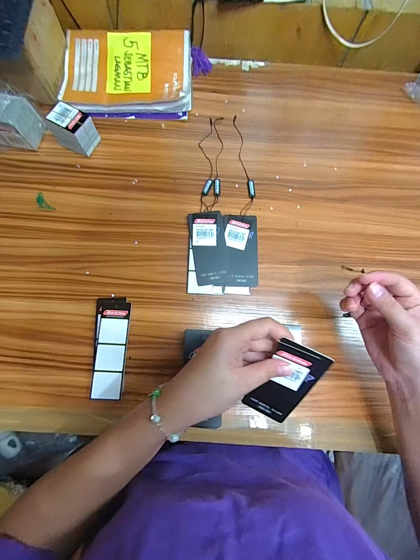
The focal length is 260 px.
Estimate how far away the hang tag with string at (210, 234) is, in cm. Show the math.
Edge pixels: (210, 118), (209, 285)
Physical size ≈ 25.3 cm
Apparent size = √((210 - 209)² + (285 - 118)²) = 167 px
Depth = focal length × physical size / apparent size = 260 × 25.3 / 167 = 39.4 cm
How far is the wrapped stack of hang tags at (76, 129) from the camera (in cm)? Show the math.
Edge pixels: (47, 114), (98, 144)
Physical size ≈ 8.9 cm
Apparent size = √((98 - 47)² + (144 - 114)²) = 59 px
Depth = focal length × physical size / apparent size = 260 × 8.9 / 59 = 39.2 cm
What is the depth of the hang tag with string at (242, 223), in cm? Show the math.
Edge pixels: (235, 115), (238, 293)
Physical size ≈ 27.1 cm
Apparent size = √((238 - 235)² + (293 - 115)²) = 178 px
Depth = focal length × physical size / apparent size = 260 × 27.1 / 178 = 39.6 cm
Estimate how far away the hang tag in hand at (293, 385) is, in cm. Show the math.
Edge pixels: (310, 348), (267, 417)
Physical size ≈ 8.1 cm
Apparent size = √((310 - 267)² + (417 - 348)²) = 81 px
Depth = focal length × physical size / apparent size = 260 × 8.1 / 81 = 26.0 cm
